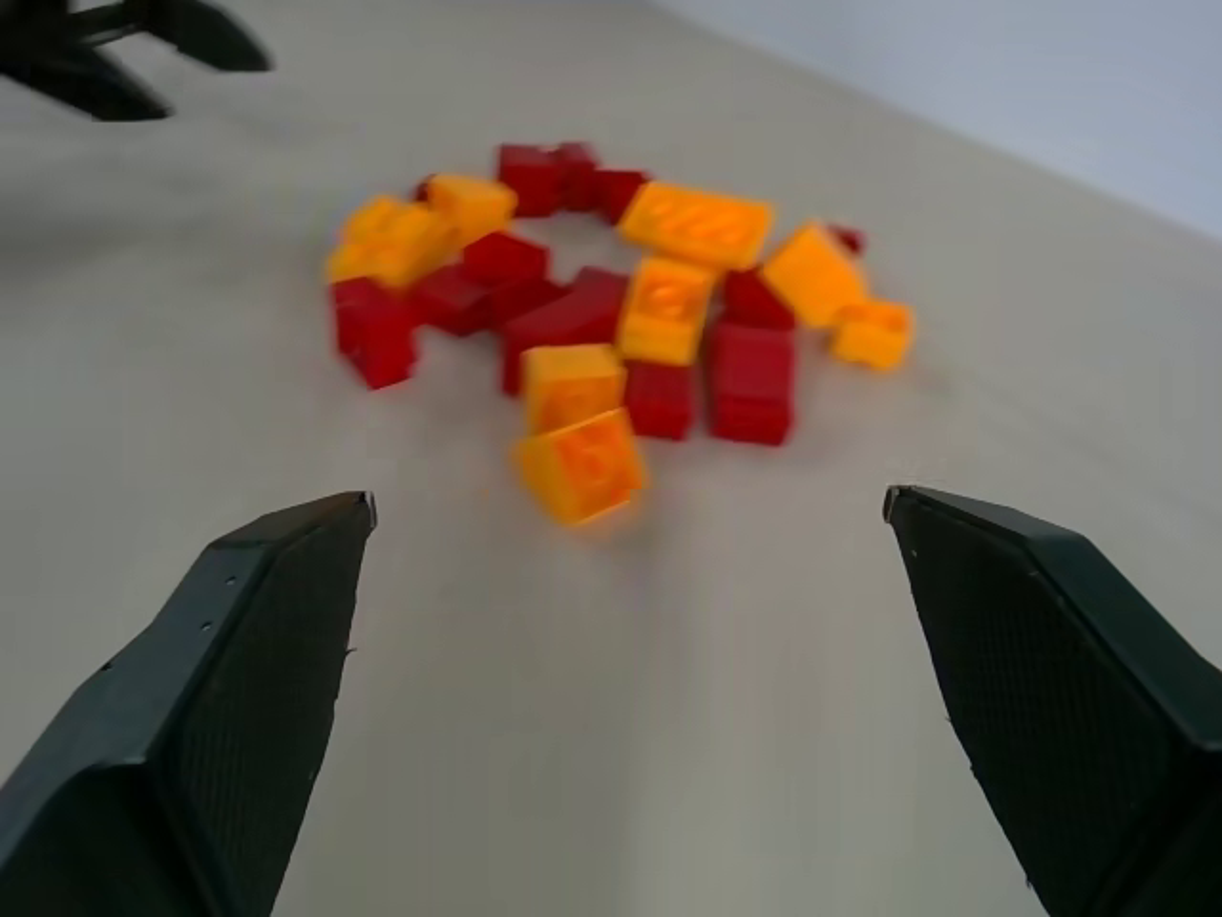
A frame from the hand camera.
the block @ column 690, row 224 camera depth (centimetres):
34.4
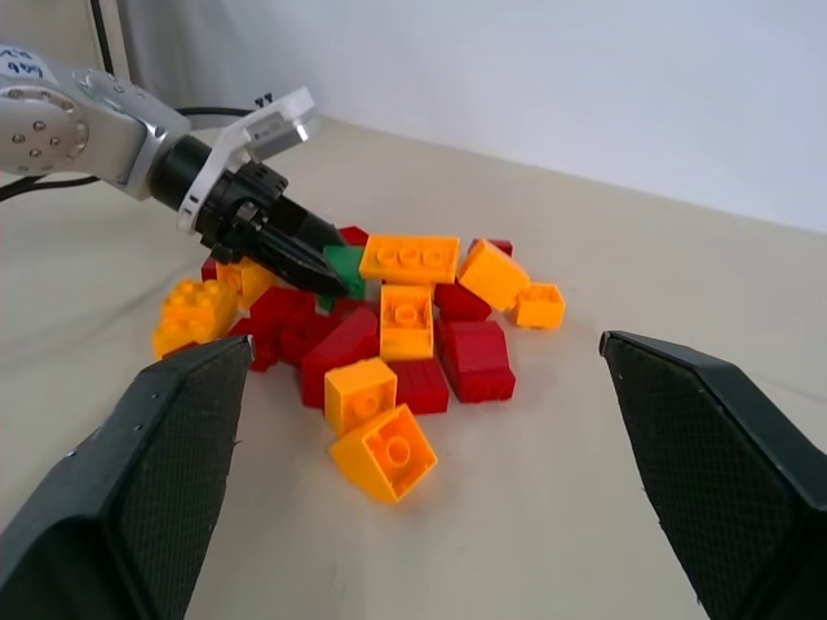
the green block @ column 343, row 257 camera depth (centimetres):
35.0
